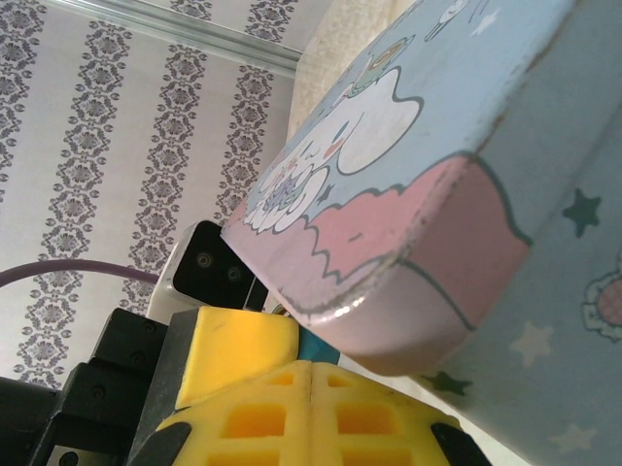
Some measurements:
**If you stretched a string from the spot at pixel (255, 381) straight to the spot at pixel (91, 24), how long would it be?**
~80.9 centimeters

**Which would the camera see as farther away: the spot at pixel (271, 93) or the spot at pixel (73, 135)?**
the spot at pixel (271, 93)

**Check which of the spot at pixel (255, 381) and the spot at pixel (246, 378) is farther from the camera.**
the spot at pixel (246, 378)

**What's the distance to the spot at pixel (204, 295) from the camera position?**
~19.6 centimeters

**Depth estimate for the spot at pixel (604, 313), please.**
~6.2 centimeters

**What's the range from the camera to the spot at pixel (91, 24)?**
~67.0 centimeters

